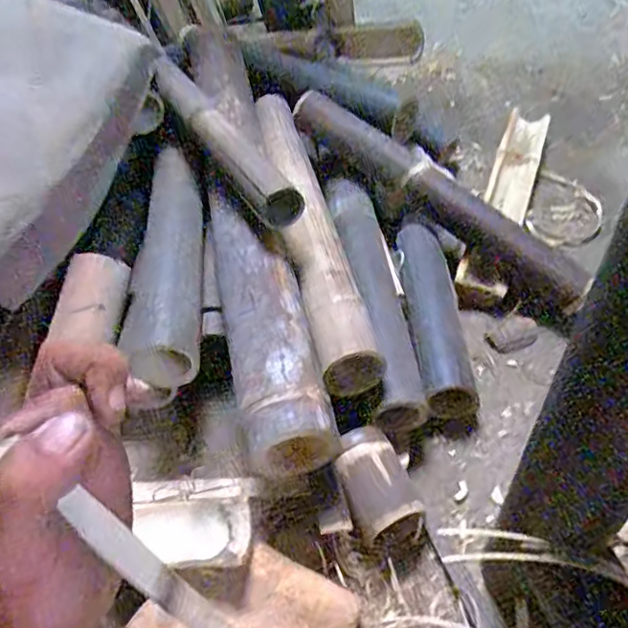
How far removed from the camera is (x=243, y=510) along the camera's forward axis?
502 mm

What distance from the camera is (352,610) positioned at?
0.495 metres

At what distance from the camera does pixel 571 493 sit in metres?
0.374

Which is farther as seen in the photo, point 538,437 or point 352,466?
point 352,466

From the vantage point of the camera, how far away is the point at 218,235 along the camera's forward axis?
0.675m

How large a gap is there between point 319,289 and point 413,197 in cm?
26.0

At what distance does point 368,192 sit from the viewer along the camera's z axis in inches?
32.01

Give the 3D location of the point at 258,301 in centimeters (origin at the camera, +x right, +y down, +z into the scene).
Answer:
(-5.8, -1.4, 60.3)

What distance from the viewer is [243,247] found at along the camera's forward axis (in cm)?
64.2

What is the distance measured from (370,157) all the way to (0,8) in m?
0.466

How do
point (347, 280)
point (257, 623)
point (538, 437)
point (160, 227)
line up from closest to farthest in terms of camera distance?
point (538, 437) < point (257, 623) < point (347, 280) < point (160, 227)

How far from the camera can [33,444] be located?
221 mm

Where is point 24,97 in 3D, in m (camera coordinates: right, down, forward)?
(-0.381, -0.285, 0.757)

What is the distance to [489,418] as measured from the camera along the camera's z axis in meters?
0.645

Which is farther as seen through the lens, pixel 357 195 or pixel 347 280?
pixel 357 195

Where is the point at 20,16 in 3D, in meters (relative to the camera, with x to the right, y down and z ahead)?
(-0.312, -0.316, 0.612)

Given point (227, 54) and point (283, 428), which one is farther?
point (227, 54)

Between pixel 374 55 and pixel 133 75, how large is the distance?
1.407 feet

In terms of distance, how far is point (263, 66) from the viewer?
3.093 ft

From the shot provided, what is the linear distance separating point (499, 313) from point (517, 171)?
30.5cm

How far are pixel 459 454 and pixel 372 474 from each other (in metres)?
0.117

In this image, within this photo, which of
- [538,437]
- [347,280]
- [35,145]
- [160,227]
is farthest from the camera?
[35,145]

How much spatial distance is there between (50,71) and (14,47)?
55 mm
